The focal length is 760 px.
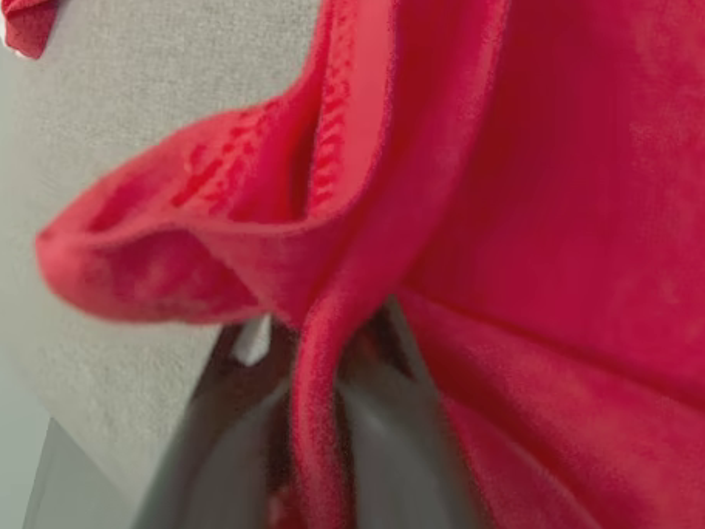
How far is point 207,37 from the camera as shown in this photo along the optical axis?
0.282 metres

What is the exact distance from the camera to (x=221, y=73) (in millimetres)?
269

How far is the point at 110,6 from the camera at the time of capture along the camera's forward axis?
1.167 feet

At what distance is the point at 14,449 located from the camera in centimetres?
90.4

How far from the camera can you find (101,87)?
34.7 centimetres

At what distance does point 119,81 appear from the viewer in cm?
33.4
